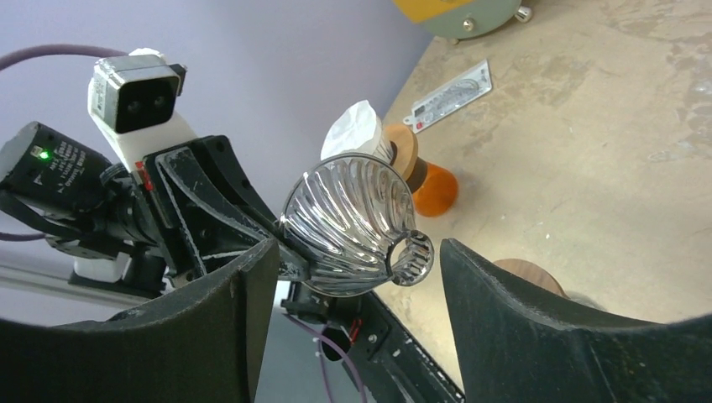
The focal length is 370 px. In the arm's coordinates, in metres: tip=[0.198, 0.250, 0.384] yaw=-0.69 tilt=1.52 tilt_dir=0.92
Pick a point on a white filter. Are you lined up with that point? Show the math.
White filter: pixel (354, 136)
Where the gripper would land if it went straight down: (624, 369)
Offset right in the image ≈ -0.162 m
Offset up in the image ≈ 0.287 m
Image right, in the arm's axes = (cos(yaw), sin(yaw)) = (cos(-0.69), sin(-0.69)) = (0.771, -0.637)
Image up, in the arm's axes = (-sin(yaw), cos(yaw)) = (0.637, 0.771)
Move = offset right · image right + offset up · image up = -0.162 · (0.771, -0.637) + 0.287 · (0.637, 0.771) = (0.058, 0.324) m
Target = tip + move = (0.198, 0.250) + (0.058, 0.324) = (0.256, 0.574) m
Length of the move = √(0.058² + 0.324²) = 0.329 m
Lined up (within 0.02 m)? 0.329 ≥ 0.02, so no
